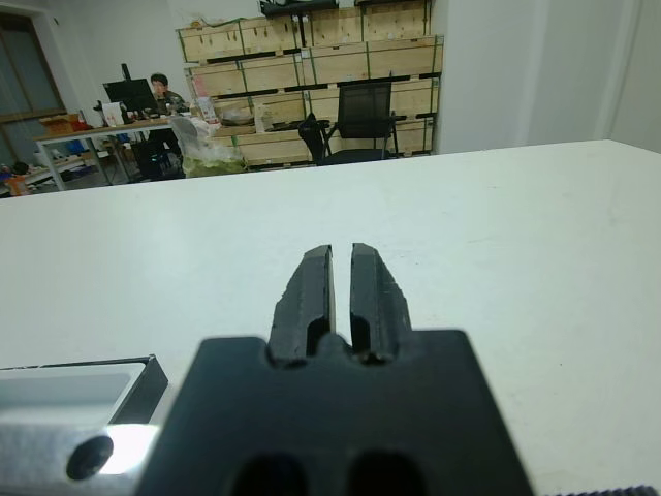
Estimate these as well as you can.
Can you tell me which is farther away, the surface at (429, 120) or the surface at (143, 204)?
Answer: The surface at (429, 120).
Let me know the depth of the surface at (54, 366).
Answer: 0.17 metres.
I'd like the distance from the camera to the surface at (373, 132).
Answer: 2.30 metres.
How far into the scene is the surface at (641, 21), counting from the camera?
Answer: 1.89 metres.
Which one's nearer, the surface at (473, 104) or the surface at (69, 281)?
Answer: The surface at (69, 281).
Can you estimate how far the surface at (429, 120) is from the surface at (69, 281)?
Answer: 2.69 metres.
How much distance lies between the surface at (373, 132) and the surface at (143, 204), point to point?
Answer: 2.08 metres.
